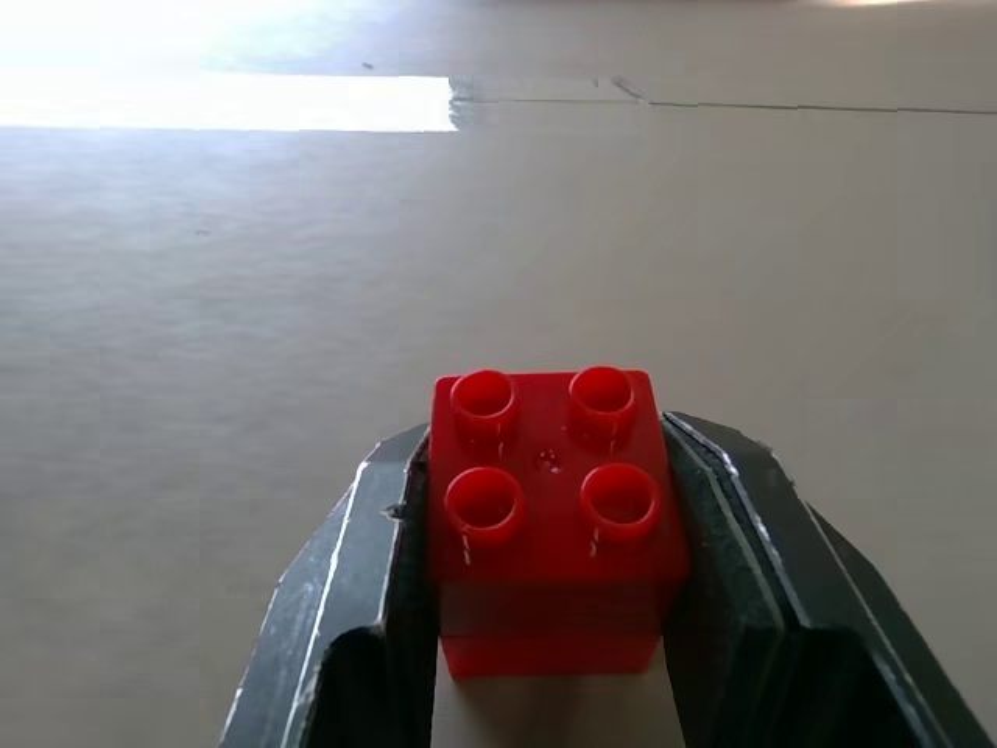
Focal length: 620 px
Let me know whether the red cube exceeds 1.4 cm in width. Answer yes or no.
yes

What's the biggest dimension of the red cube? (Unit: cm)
roughly 4.3 cm

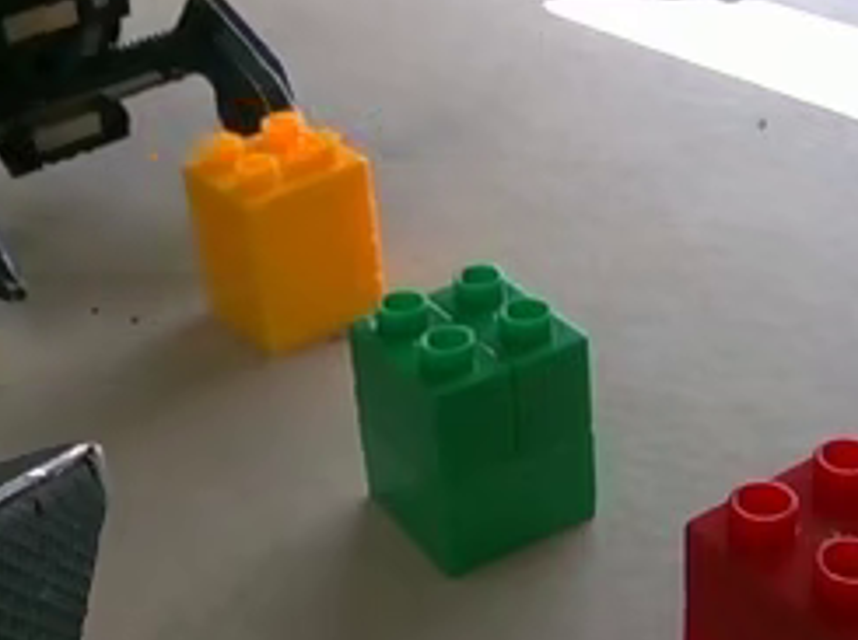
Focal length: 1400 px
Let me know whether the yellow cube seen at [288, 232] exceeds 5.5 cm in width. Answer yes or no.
no

